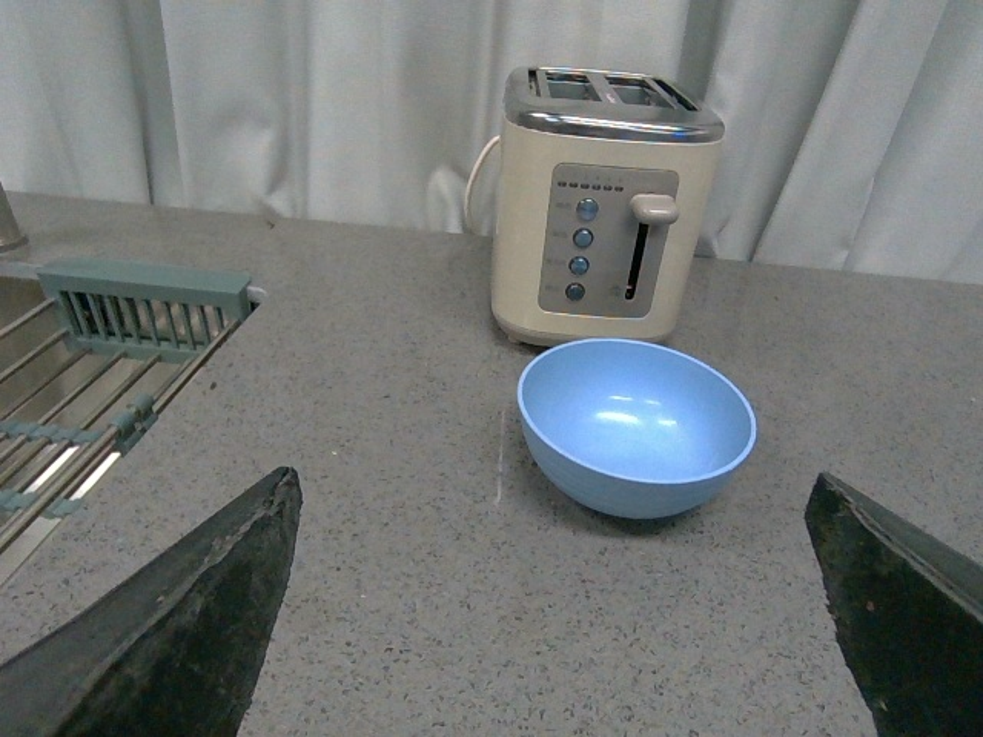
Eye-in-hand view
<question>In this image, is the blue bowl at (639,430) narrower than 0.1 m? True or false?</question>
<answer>false</answer>
